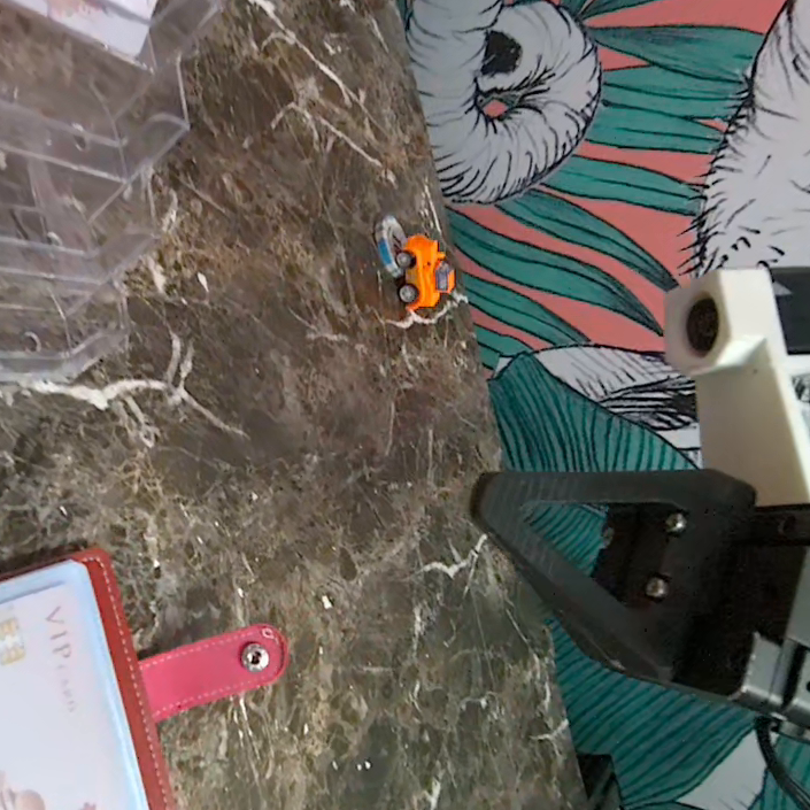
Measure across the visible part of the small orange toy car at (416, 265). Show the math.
True size ≈ 6.9 cm
Opposite edges: (391, 217), (438, 305)
Size in the image = √((438 - 391)² + (305 - 217)²) = 100 px
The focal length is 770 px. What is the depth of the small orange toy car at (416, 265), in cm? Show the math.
Distance = focal length · true size / size in the image = 770 · 6.9 / 100 = 53.1 cm
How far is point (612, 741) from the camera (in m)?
0.727
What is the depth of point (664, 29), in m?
0.640
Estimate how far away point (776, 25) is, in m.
0.599
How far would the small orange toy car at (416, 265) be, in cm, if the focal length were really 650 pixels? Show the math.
Distance = focal length · true size / size in the image = 650 · 6.9 / 100 = 44.9 cm
